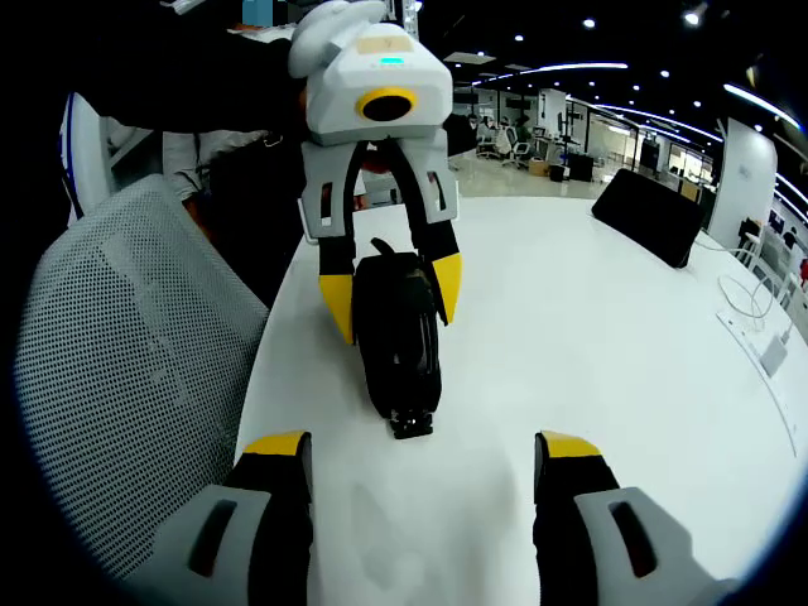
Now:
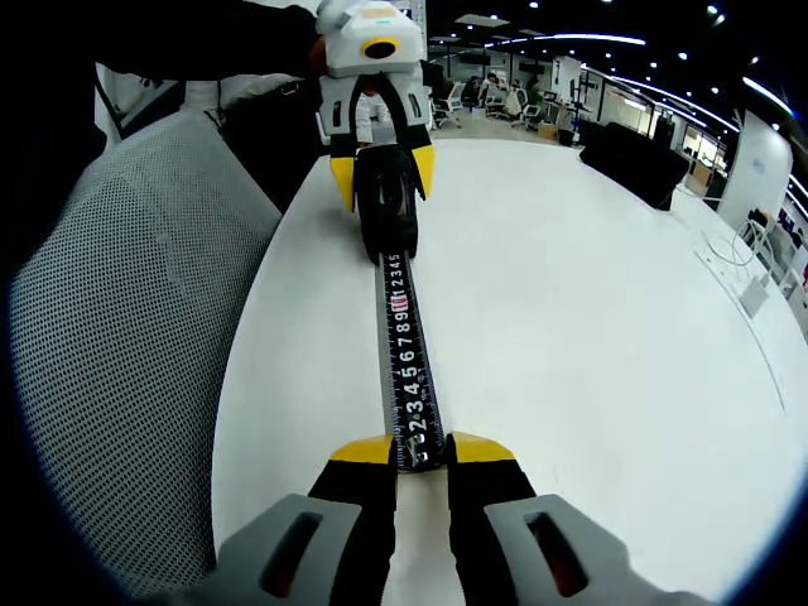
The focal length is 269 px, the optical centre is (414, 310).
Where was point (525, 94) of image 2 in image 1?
[515, 131]
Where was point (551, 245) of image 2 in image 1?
[586, 357]
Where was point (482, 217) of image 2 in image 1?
[508, 324]
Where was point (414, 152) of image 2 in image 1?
[436, 264]
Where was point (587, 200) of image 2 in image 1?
[611, 274]
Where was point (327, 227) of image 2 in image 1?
[323, 339]
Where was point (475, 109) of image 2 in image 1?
[466, 150]
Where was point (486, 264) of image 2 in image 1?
[520, 401]
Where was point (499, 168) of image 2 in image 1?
[513, 240]
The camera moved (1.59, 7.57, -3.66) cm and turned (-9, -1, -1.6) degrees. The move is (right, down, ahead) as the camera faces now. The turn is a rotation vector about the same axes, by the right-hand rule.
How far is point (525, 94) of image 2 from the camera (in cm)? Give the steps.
In image 1: (515, 131)
Lens distortion: too large to triangulate
Depth by eye ≈ 306.7 cm
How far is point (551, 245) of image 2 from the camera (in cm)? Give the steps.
In image 1: (586, 357)
Lens distortion: too large to triangulate
Depth by eye ≈ 22.7 cm
